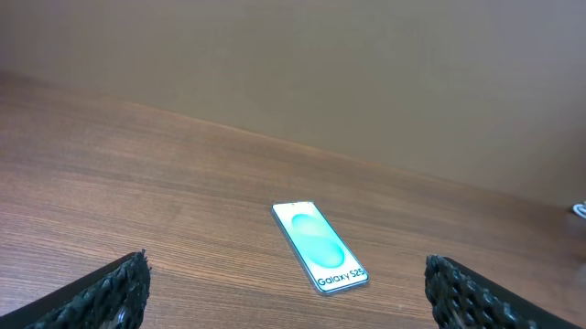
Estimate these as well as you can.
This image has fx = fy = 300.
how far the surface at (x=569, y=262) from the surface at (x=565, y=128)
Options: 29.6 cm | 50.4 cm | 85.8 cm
29.6 cm
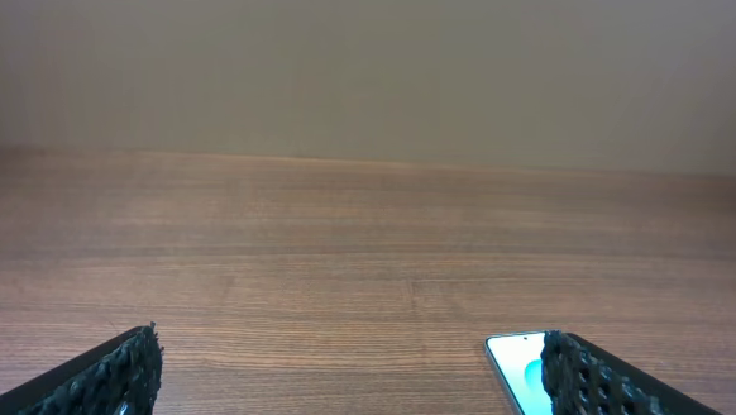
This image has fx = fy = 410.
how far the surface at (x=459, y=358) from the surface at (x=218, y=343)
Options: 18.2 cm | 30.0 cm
18.2 cm
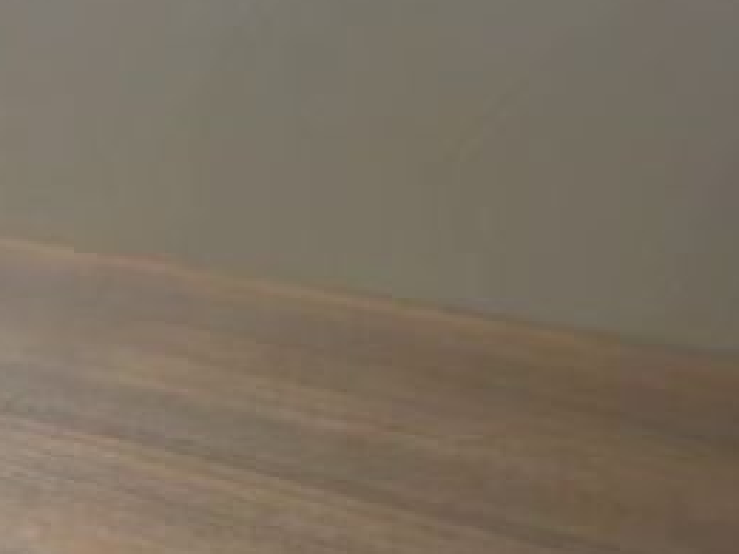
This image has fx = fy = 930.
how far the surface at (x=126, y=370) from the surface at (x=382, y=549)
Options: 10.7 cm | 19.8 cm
19.8 cm
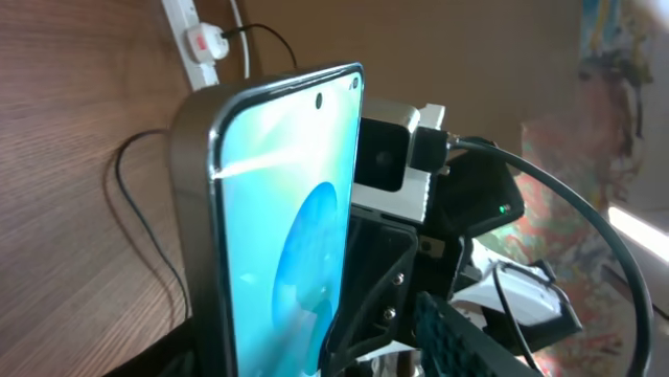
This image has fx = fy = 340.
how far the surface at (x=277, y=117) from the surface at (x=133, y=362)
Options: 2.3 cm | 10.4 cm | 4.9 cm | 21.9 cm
4.9 cm
